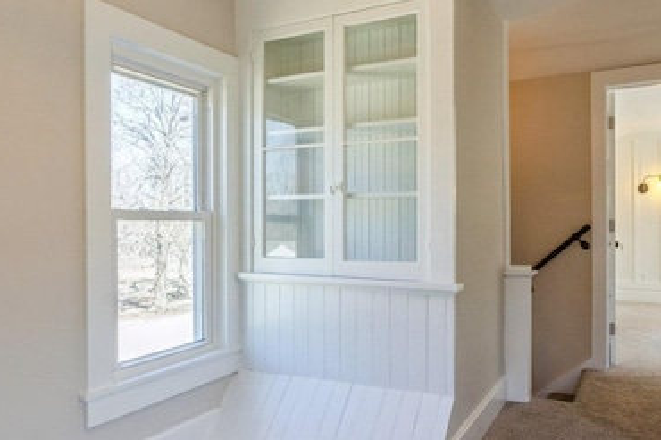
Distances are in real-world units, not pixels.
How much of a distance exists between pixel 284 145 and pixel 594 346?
284 centimetres

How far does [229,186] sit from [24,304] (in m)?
1.17

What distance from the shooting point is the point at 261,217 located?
2.83 meters

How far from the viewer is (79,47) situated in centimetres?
207

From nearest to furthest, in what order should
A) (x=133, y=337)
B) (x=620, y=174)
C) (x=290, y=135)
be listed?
1. (x=133, y=337)
2. (x=290, y=135)
3. (x=620, y=174)

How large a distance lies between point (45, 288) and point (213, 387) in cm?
105

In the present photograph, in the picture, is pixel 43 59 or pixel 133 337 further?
pixel 133 337

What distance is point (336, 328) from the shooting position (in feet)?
8.44

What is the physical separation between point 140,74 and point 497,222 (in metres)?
2.11

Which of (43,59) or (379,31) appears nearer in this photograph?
(43,59)

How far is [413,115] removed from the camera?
2.54 meters

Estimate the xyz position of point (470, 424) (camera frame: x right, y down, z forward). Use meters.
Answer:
(0.67, 0.98, 2.57)

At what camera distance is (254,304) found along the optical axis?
281 cm

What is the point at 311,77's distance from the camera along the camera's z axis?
2767 millimetres

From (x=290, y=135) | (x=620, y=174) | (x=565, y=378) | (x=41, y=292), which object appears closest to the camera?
(x=41, y=292)

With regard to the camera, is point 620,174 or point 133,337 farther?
point 620,174

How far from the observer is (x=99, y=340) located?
2.09 m

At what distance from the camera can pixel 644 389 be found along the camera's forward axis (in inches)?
141

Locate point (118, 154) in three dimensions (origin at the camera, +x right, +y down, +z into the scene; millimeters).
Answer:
(-887, -269, 2300)

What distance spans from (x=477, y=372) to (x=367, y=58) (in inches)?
65.1

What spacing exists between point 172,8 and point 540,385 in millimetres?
3686

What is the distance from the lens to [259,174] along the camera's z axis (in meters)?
2.83

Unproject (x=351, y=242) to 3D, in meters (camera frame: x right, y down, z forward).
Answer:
(0.10, 0.11, 2.63)
